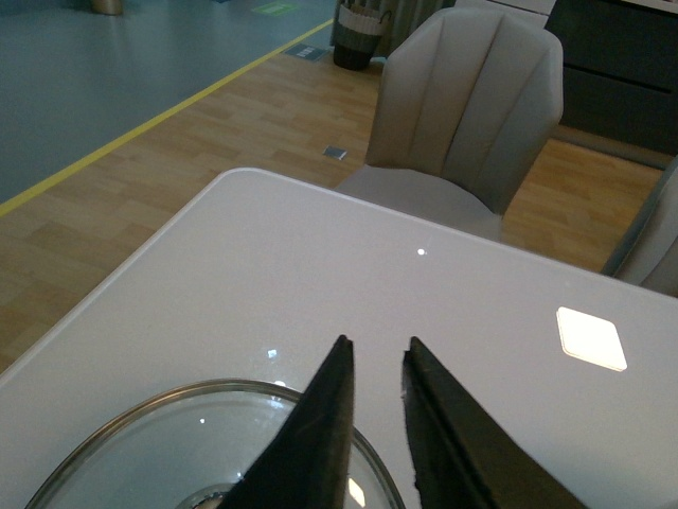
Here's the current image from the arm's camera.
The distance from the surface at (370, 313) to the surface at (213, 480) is 216 millimetres.
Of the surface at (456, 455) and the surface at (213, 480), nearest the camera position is the surface at (456, 455).
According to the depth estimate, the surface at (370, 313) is 439 millimetres from the camera.
